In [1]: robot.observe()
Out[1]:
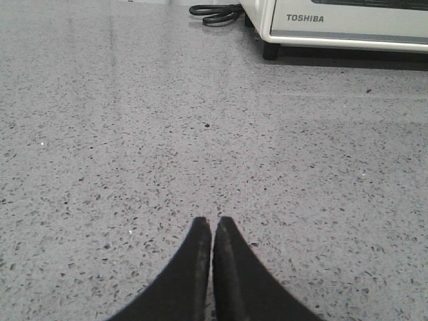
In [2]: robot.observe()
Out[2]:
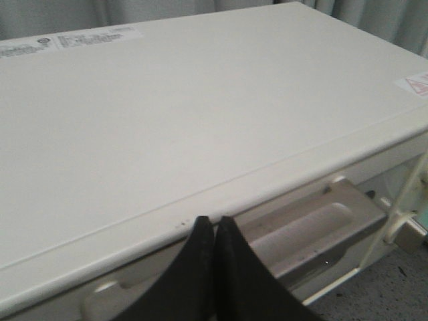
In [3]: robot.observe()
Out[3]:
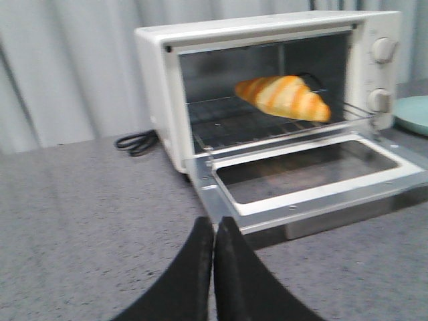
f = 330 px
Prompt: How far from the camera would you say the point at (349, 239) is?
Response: 13.5 inches

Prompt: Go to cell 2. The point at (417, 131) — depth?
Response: 7.2 inches

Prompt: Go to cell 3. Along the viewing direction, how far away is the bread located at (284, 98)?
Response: 17.7 inches

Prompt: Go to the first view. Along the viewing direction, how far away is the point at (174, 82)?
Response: 12.6 inches

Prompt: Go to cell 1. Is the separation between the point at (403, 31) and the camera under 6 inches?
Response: No

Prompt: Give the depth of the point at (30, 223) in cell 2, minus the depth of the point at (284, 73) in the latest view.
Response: -21.7 inches

